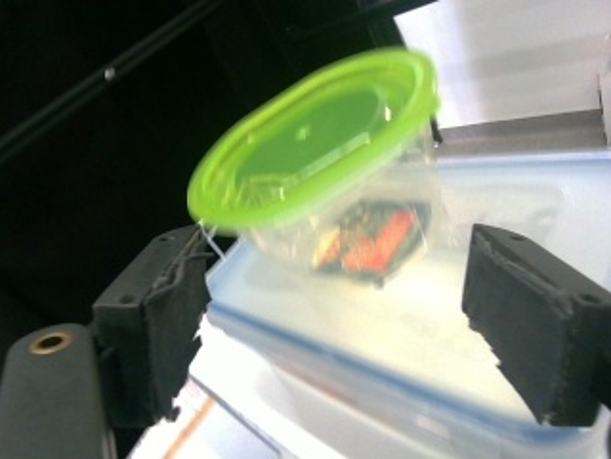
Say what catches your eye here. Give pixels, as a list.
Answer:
- blue-rimmed clear box (566, 220)
- green-lidded tub (331, 182)

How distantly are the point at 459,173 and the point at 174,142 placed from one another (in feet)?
3.745

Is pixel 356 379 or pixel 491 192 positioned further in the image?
pixel 491 192

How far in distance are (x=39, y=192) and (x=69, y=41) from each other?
1.240 ft

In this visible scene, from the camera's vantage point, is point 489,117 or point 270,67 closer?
point 270,67

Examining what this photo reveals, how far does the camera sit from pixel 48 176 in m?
1.024

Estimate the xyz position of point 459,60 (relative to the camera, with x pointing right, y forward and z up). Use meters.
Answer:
(0.596, 1.610, 0.656)

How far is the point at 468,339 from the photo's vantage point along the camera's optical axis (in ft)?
0.438

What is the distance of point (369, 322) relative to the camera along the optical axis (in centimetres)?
15.9

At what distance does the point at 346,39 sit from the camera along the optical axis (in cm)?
122.1

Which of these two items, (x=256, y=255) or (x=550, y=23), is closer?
(x=256, y=255)

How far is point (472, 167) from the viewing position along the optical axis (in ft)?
0.650

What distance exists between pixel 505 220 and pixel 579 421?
4.25 inches

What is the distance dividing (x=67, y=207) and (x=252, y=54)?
718 mm

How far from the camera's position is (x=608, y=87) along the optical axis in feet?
4.224

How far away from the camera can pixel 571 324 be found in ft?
0.226

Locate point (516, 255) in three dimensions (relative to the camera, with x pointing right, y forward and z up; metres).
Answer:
(0.043, 0.085, -0.005)

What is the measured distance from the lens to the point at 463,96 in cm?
171.6
